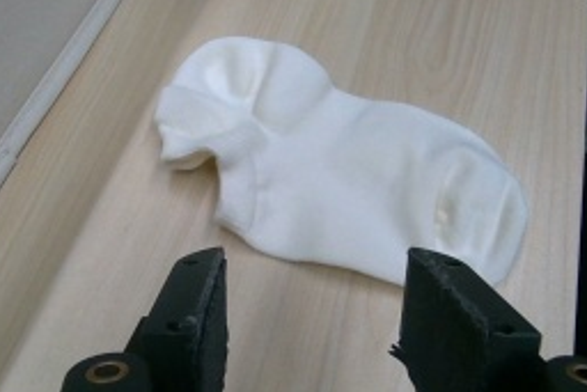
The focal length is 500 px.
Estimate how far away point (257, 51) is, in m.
0.223
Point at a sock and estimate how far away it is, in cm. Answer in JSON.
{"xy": [338, 186], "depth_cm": 19.9}
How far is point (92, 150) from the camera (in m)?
0.204
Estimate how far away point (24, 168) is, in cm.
19.9
